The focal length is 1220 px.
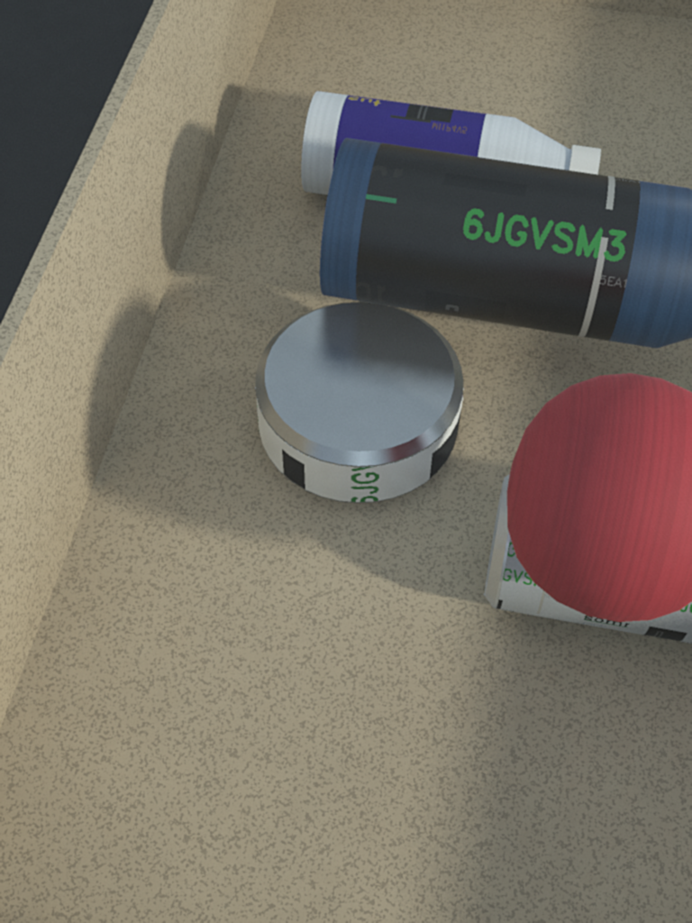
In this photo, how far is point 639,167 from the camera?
615mm

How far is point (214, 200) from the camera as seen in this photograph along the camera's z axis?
600mm

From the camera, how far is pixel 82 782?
433 mm

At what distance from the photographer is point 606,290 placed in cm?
47.3

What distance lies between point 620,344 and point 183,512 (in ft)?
0.69

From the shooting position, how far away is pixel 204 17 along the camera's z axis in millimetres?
554

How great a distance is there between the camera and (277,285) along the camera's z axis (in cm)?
56.9

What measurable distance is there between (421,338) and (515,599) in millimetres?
122

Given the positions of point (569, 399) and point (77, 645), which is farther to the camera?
point (77, 645)

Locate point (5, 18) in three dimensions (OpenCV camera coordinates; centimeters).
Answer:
(-19.1, -24.9, 68.6)

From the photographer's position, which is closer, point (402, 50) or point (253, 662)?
point (253, 662)

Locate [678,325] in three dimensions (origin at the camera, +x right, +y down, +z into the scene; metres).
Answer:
(0.131, -0.053, 0.480)

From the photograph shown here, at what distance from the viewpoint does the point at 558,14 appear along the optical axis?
0.69 metres

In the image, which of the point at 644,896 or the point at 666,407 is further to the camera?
the point at 644,896

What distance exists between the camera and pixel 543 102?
25.33 inches

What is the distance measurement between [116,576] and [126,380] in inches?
3.66

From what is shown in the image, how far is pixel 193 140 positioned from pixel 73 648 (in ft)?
0.81
